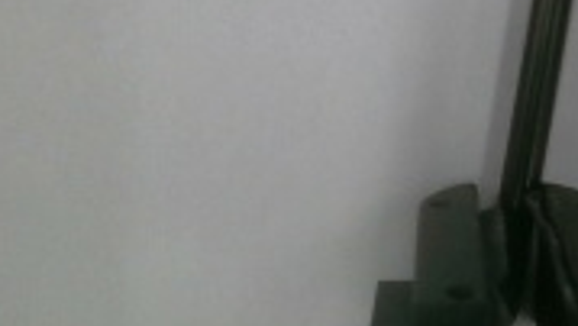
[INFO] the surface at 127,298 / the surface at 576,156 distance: 2.8 inches
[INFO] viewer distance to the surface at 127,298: 4.5 inches
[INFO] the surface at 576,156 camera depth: 4.0 inches
